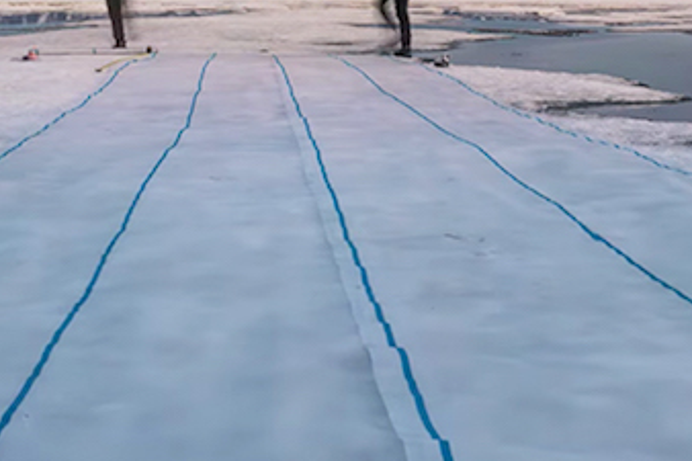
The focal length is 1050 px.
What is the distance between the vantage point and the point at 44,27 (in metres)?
19.3

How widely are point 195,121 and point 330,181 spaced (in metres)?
1.92

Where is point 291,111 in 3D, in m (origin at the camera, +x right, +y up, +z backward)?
(-0.35, 0.76, -6.65)

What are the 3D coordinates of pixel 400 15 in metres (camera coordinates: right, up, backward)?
(0.59, 2.36, -11.52)

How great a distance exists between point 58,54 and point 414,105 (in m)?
5.63

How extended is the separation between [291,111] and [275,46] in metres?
6.73

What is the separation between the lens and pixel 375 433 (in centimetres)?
219

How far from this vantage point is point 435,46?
46.0ft

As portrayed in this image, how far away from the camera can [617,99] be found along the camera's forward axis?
8.70 meters

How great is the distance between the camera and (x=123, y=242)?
3.57m

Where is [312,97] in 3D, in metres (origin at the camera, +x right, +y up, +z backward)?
(-0.25, 0.95, -7.46)

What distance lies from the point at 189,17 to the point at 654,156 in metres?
17.4

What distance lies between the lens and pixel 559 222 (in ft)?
12.8

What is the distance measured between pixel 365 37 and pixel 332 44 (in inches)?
58.6

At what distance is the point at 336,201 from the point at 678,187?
4.84 ft

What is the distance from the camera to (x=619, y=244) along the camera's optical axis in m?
3.63

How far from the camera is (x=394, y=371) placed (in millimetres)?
2478

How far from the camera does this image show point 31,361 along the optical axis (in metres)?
2.53
